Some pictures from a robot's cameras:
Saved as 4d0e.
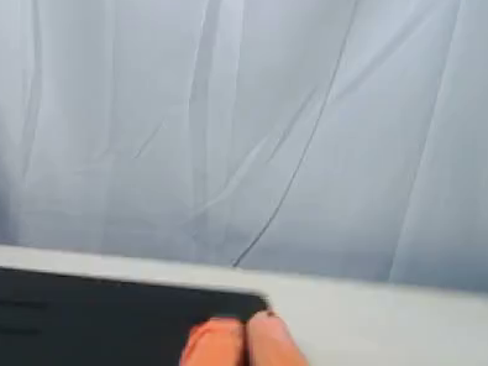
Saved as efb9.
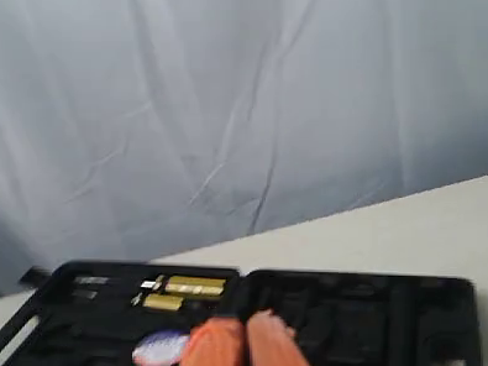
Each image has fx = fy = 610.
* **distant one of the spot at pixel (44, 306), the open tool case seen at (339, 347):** the spot at pixel (44, 306)
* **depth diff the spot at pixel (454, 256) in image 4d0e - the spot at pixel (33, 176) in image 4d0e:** 13.6 centimetres
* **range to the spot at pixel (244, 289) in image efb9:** 58.6 centimetres
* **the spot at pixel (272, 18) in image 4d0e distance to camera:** 71.2 centimetres
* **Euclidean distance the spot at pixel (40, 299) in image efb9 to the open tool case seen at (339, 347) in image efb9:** 31.0 centimetres
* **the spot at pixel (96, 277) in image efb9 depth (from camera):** 65.4 centimetres
